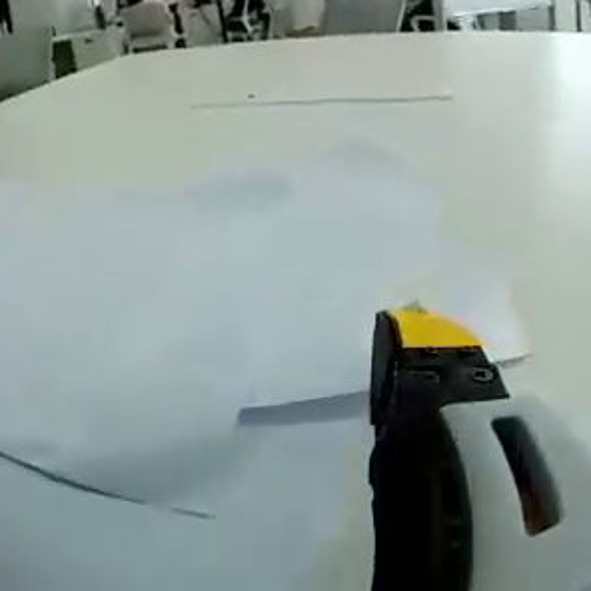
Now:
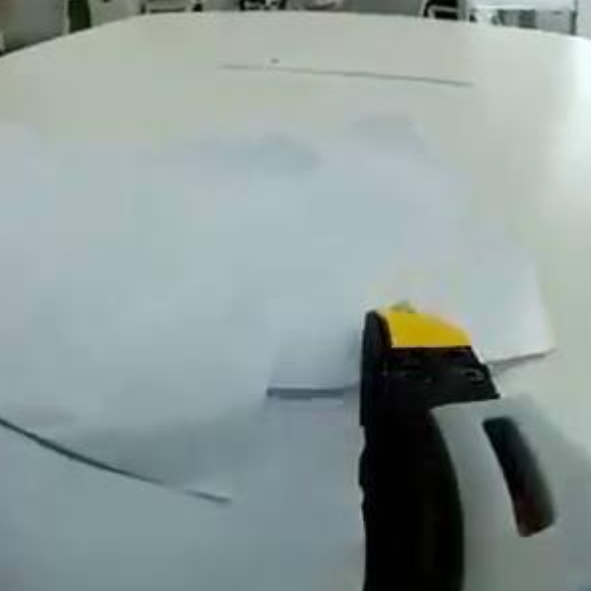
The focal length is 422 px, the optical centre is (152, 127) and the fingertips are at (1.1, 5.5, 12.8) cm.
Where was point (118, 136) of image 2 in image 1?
[103, 183]
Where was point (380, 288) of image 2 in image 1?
[356, 310]
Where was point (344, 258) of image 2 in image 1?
[321, 285]
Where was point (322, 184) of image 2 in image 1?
[300, 215]
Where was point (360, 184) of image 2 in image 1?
[337, 211]
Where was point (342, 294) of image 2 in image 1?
[319, 320]
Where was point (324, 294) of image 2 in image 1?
[301, 322]
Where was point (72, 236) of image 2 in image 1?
[59, 282]
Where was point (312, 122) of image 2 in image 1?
[290, 154]
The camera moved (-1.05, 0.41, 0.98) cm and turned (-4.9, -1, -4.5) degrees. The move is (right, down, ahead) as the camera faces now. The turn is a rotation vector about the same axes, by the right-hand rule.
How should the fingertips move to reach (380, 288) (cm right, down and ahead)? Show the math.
Match in image 1: (356, 310)
Lens distortion: too large to triangulate
Depth by eye ≈ 13.4 cm
Right of the camera ≈ 8.6 cm
Down from the camera ≈ 6.1 cm
Offset = (right, down, depth) - fingertips = (8.6, 6.1, 13.4) - (1.1, 5.5, 12.8) = (7.5, 0.6, 0.6) cm
Would closing now pinch that exact spot? no
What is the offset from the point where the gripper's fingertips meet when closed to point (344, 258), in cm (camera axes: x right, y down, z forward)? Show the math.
Match in image 1: (321, 285)
Lens distortion: too large to triangulate
Depth by eye ≈ 15.4 cm
Right of the camera ≈ 7.9 cm
Down from the camera ≈ 5.4 cm
Offset = (right, down, depth) - fingertips = (7.9, 5.4, 15.4) - (1.1, 5.5, 12.8) = (6.8, -0.1, 2.6) cm
Would closing now pinch that exact spot? no
